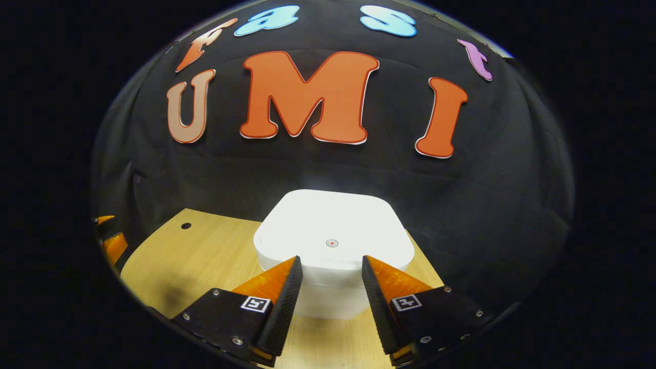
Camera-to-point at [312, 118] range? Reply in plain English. Roughly 37 cm.
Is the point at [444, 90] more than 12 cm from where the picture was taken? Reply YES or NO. YES.
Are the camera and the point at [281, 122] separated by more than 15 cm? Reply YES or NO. YES.
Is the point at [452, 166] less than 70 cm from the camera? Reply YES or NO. YES.
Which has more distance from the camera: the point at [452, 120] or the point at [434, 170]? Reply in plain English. The point at [434, 170], I'd say.
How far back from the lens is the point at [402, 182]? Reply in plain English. It's 49 cm away.
